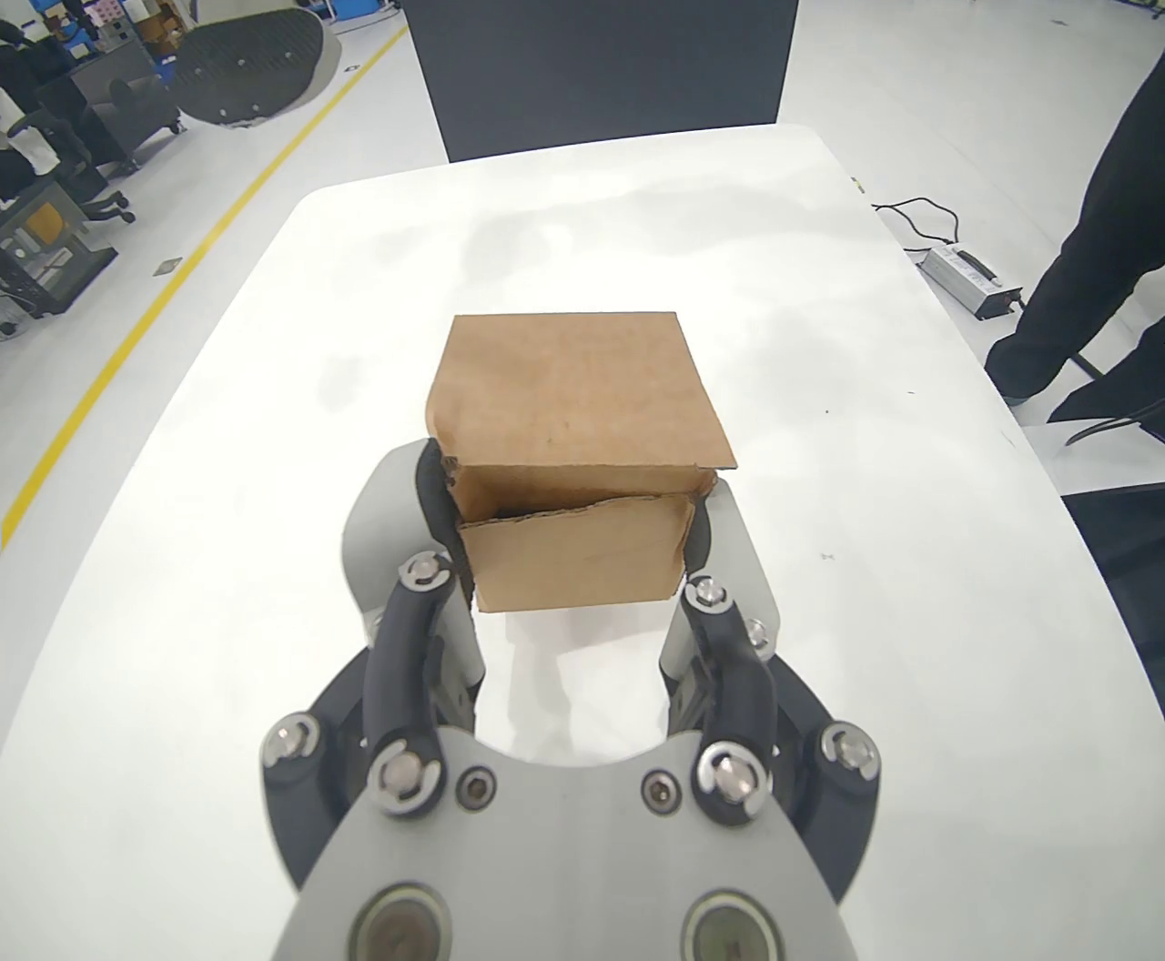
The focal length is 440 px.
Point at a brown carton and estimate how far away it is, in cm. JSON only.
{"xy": [580, 435], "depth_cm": 11.1}
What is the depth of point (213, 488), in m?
0.29
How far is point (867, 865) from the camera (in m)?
0.15
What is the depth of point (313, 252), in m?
0.44
